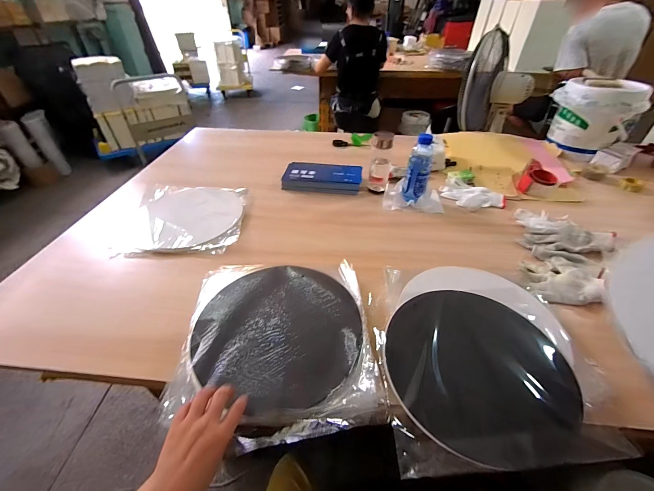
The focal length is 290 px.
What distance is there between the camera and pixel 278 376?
467mm

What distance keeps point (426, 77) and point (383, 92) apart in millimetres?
347

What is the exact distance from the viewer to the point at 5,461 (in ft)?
3.411

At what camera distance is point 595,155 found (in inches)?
43.65

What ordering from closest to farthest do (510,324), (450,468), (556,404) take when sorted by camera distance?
(450,468) < (556,404) < (510,324)

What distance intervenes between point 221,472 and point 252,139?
4.322 ft

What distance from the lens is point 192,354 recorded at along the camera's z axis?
48.8 centimetres

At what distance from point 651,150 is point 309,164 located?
1.311 m

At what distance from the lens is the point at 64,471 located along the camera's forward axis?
100.6cm

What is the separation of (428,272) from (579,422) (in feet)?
1.096

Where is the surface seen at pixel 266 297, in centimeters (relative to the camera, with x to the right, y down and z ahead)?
(-12.0, 10.4, 57.9)

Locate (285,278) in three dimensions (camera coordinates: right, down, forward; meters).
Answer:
(-0.089, 0.070, 0.618)

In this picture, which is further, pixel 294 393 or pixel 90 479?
pixel 90 479

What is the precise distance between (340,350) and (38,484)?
4.164 feet

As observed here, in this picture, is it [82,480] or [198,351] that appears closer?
[198,351]

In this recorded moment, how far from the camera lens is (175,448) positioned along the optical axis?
0.335 m

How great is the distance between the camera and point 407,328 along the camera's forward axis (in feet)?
1.752

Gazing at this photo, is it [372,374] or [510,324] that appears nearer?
[372,374]

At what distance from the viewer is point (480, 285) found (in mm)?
623

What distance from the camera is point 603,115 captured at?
1047 mm

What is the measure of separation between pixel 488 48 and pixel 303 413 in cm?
149.8

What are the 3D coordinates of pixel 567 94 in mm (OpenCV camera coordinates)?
(910, -568, 1099)

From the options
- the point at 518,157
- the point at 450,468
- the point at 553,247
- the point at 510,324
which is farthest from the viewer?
the point at 518,157
